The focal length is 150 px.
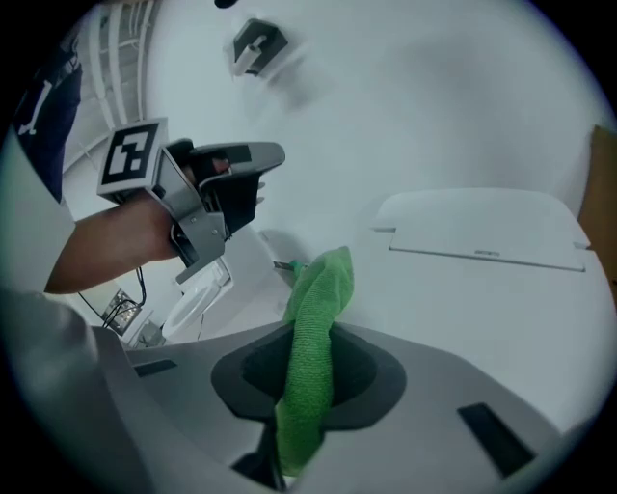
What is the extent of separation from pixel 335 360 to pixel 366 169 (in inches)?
18.58

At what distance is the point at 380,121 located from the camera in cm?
28.8

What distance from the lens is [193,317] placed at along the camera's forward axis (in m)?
0.521

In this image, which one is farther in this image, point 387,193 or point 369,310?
point 387,193

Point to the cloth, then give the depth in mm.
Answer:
(313, 338), 89 mm

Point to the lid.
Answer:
(482, 289)

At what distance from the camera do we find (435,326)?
0.110 metres

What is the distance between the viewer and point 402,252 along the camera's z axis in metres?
0.198

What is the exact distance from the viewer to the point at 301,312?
9.8 centimetres

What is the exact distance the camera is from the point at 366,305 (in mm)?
169

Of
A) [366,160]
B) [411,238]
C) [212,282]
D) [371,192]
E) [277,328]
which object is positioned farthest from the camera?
[212,282]

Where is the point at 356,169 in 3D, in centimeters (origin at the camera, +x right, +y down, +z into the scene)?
(14.4, -24.3, 42.0)

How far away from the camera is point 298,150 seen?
1.580 ft

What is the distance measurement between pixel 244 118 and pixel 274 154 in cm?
60.9

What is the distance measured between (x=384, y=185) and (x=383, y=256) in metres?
0.301

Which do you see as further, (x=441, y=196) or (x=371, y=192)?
(x=371, y=192)

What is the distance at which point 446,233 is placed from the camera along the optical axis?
175 millimetres

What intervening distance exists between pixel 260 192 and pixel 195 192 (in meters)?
0.745

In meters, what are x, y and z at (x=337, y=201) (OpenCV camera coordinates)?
(0.104, -0.172, 0.539)
